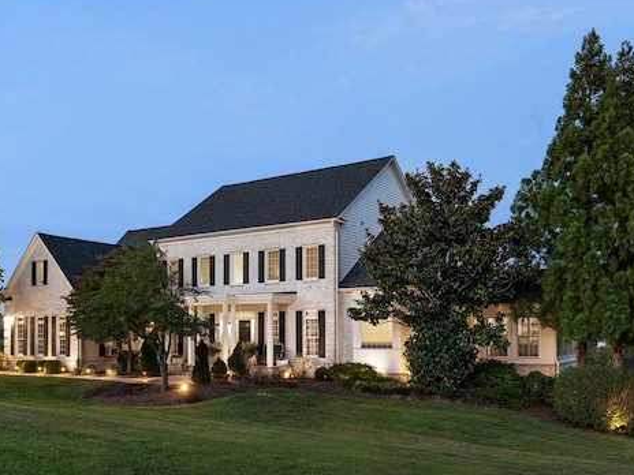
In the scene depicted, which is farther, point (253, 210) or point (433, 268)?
point (253, 210)

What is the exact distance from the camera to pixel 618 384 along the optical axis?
19.9 metres

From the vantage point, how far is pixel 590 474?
1243 centimetres

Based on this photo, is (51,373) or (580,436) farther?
(51,373)

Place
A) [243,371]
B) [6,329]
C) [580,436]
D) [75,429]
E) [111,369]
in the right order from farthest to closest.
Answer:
[6,329] > [111,369] > [243,371] > [580,436] > [75,429]

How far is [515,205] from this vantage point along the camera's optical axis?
24871 millimetres

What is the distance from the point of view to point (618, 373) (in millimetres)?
20179

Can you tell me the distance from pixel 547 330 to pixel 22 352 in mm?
27351

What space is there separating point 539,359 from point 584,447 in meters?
8.46

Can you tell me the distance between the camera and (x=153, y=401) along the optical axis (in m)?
22.8

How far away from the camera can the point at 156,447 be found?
1067 cm

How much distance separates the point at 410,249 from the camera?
936 inches

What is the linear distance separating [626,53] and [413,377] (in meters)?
12.4

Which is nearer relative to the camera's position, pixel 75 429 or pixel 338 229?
pixel 75 429

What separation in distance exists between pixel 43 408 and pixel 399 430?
29.7ft

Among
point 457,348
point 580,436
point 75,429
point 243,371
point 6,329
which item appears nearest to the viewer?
point 75,429

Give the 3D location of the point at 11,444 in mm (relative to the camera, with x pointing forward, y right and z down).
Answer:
(9805, -4409, 2992)

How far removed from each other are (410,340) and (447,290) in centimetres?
214

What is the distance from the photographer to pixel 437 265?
23.1 m

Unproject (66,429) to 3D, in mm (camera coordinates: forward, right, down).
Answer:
(11930, -4386, 3361)

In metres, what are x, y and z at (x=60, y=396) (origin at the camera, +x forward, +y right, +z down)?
(25.10, -9.44, 5.87)

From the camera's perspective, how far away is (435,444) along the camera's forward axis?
1575cm

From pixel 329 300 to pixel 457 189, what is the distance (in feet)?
26.7
